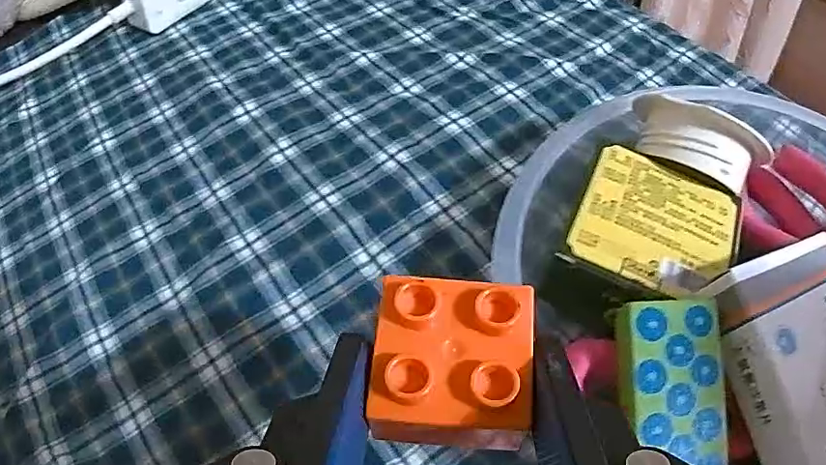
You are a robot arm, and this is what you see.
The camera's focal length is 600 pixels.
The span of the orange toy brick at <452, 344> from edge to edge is 1.2in.
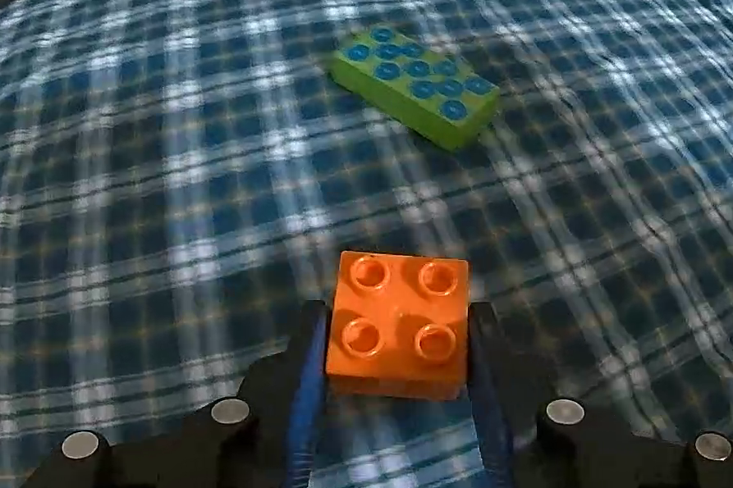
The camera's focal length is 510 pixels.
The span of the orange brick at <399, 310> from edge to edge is 1.2in.
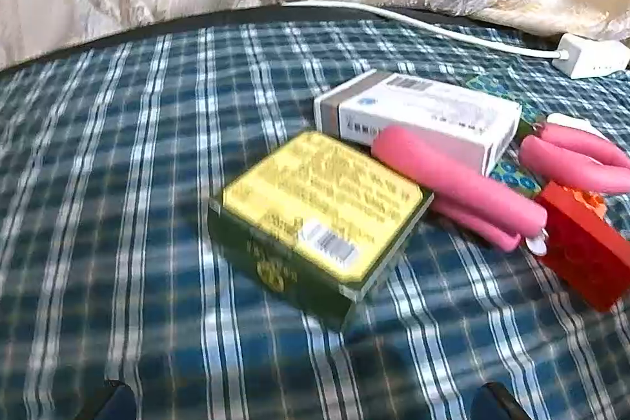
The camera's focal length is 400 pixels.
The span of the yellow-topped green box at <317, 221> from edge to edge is 2.6in.
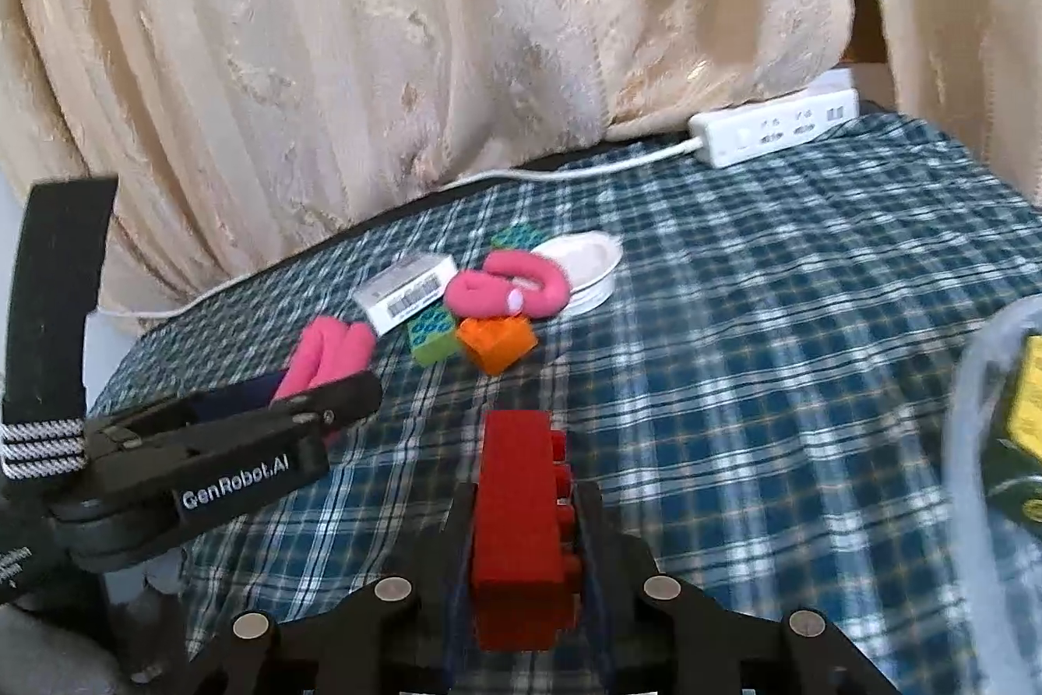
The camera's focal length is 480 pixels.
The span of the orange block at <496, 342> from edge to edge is 1.4in.
